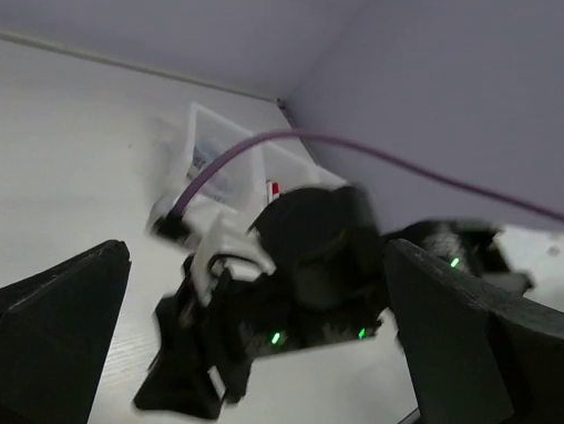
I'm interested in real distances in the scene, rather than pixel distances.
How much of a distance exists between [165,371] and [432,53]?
792 millimetres

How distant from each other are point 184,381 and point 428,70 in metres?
0.773

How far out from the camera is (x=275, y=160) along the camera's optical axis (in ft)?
2.471

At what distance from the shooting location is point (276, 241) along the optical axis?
0.243 meters

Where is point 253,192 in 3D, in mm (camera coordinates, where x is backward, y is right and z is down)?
(-622, -41, -28)

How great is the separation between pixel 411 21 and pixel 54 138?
2.333ft

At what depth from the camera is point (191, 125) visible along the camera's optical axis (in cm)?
62.1

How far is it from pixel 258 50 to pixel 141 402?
0.783 metres

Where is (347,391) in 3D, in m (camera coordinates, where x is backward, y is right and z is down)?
(-0.596, 0.089, 0.243)

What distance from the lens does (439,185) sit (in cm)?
85.3

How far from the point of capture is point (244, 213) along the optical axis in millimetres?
620

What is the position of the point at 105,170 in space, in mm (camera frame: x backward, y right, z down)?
(-575, -237, -56)

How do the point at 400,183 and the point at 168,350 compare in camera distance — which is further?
the point at 400,183

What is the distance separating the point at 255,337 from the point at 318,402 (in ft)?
1.043

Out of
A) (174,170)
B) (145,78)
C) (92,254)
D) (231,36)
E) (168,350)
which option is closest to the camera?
(92,254)

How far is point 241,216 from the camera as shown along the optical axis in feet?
2.030

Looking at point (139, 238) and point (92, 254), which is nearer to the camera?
point (92, 254)

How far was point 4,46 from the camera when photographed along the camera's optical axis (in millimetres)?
603

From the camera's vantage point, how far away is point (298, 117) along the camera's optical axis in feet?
3.564

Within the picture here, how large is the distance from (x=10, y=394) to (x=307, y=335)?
214 mm

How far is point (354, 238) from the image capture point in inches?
9.07

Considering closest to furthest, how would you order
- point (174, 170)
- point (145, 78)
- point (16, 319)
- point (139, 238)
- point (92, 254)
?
point (16, 319), point (92, 254), point (139, 238), point (174, 170), point (145, 78)
